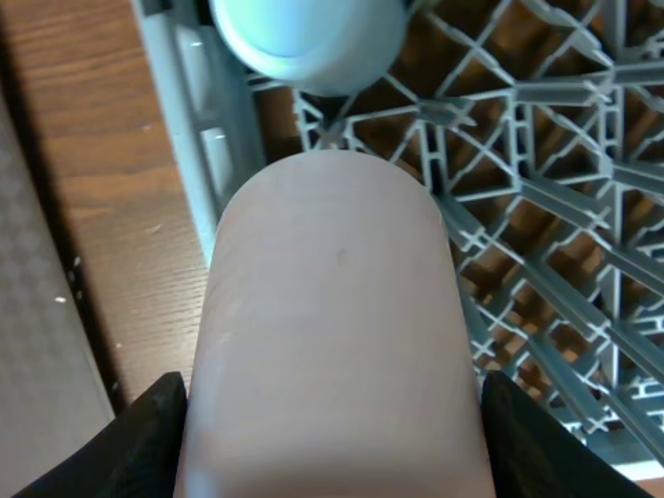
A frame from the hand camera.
The 3D distance between the pale pink cup at [335, 305] and the light blue cup at [307, 35] comes to 10.9 cm.
The 3D distance between the point at [508, 352] and the point at [96, 49] comes to 31.6 cm.
The 3D distance between the point at [588, 38] and the point at [18, 343] comes to 40.1 cm.
The 3D distance between the point at [397, 280] and the point at [400, 436] comes to 2.9 cm.
The distance from the camera to the pale pink cup at [335, 305] is 8.1 cm.
Compared with the point at [400, 436], the point at [96, 49] is farther from the lens by 18.6 cm.
Weighing the light blue cup at [307, 35] against the point at [397, 280] for camera distance, the nearer is the point at [397, 280].
The camera is separated from the point at [588, 38] by 22.4 cm.
